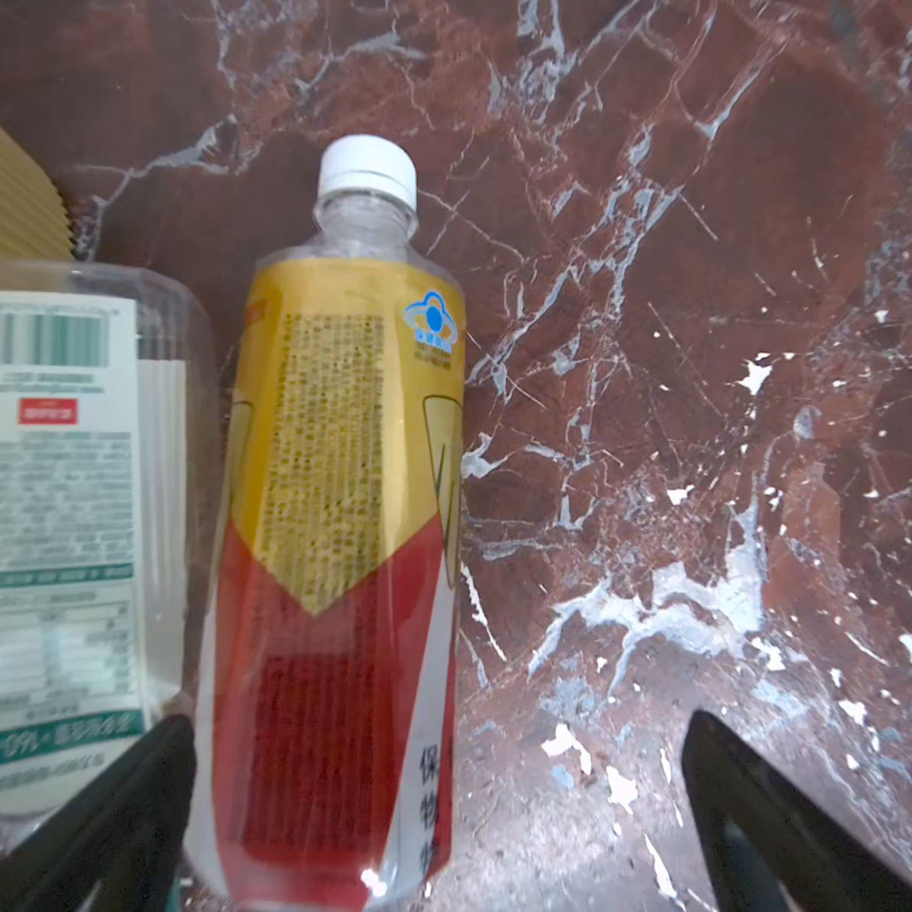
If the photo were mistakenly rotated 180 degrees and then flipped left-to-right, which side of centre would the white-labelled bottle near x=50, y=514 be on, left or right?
left
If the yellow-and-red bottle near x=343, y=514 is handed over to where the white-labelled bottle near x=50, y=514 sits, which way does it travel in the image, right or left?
left
